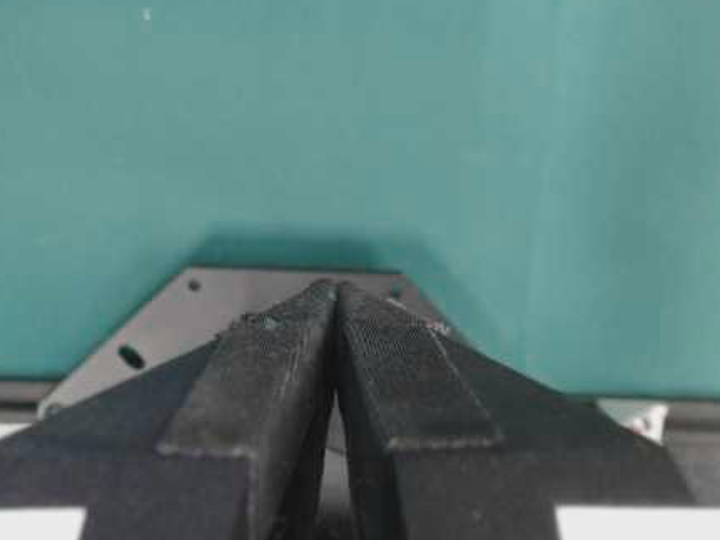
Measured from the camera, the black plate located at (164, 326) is 46.3 cm away.
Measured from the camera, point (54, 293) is 46.5 cm away.
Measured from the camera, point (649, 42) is 44.8 cm away.
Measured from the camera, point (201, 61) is 44.1 cm away.
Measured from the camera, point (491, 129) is 45.5 cm away.
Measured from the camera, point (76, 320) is 46.9 cm away.
